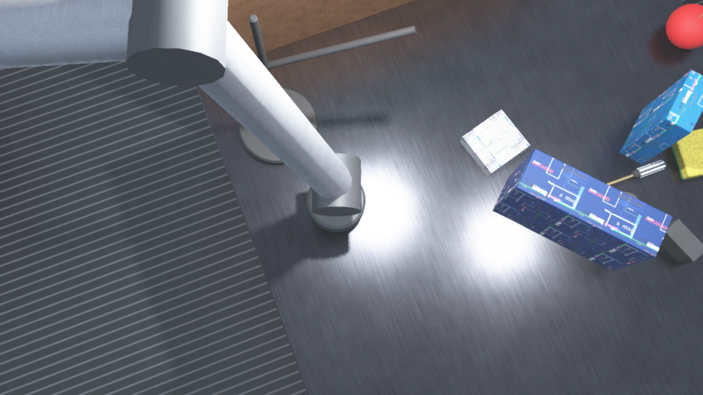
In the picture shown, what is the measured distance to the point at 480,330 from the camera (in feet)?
3.604

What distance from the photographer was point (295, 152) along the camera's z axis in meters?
0.769

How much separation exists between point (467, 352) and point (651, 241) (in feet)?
1.023

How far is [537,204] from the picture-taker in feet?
3.302

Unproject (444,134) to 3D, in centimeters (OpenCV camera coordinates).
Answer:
(15.1, -10.2, 116.7)

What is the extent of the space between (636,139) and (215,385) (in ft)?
4.200

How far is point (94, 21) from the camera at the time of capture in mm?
510

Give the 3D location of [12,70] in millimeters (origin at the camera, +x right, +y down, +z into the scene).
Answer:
(-987, -371, 2095)

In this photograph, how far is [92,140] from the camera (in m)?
2.054

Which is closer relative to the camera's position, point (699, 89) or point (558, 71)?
point (699, 89)

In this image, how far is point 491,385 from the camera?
1.081m

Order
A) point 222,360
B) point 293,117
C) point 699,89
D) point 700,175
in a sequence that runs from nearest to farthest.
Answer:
point 293,117
point 699,89
point 700,175
point 222,360

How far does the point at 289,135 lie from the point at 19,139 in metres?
1.593

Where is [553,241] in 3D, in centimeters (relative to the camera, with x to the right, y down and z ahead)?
(31.7, 7.0, 113.1)

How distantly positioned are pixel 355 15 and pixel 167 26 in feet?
3.568

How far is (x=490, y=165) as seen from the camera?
1.129 m

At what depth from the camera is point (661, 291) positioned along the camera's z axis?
3.669 feet

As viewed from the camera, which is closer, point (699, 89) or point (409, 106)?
point (699, 89)

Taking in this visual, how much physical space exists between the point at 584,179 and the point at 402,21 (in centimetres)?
42.0

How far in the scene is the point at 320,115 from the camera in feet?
3.836

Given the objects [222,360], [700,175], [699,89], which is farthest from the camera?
[222,360]

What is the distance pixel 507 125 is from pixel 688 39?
12.88 inches
